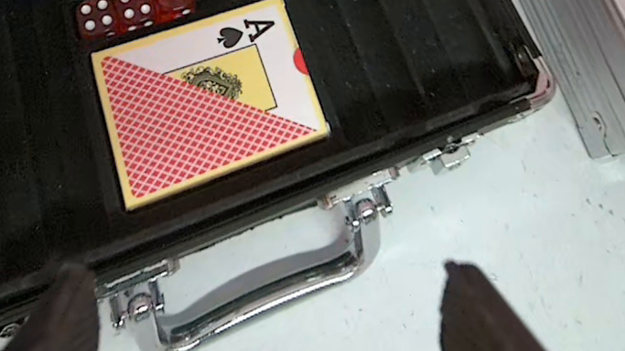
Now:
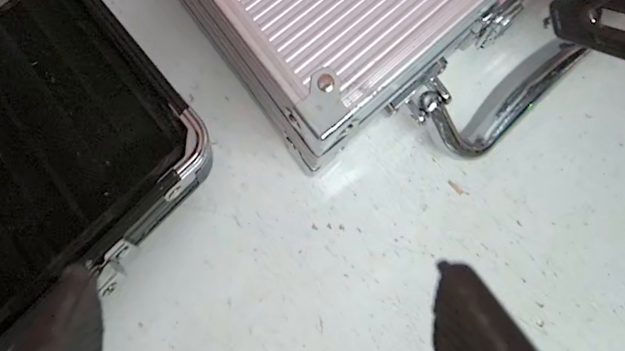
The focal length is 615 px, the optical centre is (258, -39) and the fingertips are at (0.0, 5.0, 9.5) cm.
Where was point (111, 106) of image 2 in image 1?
[445, 27]
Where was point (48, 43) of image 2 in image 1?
out of view
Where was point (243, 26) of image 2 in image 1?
out of view
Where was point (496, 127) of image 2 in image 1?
out of view
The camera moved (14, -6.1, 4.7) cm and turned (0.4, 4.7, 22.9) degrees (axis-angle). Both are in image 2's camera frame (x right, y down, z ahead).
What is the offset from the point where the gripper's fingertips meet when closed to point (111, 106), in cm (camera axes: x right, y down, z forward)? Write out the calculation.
Same point in image 1: (445, 27)
Lens distortion: small
Without the rotation = (445, 27) rotated by (-0.4, -4.7, -22.9) degrees = (404, -37)
Disparity in x = 404 − 111 = 293 px
Pixels from centre = 404 − 258 = 146 px
Depth = (focal length × move right − pixels from centre × move ahead) ÷ disparity = (615 × 14 − 146 × 4.7) ÷ 293 = (8610 − 686.2) ÷ 293 = 7923.8 ÷ 293 = 27.0 cm
Right of the camera ≈ -6.5 cm
Down from the camera ≈ 6.0 cm
Offset = (right, down, depth) − fingertips = (-6.5, 6.0, 27.0) − (0.0, 5.0, 9.5) = (-6.5, 1.0, 17.5) cm
Between the fingers? no
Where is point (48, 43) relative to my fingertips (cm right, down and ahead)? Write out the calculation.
Same point in image 1: out of view, so can't triangulate
Estimated depth ≈ 28.7 cm
Right of the camera ≈ -9.9 cm
Down from the camera ≈ 3.6 cm
Offset = (right, down, depth) − fingertips = (-9.9, 3.6, 28.7) − (0.0, 5.0, 9.5) = (-9.9, -1.4, 19.2) cm
Between the fingers? no
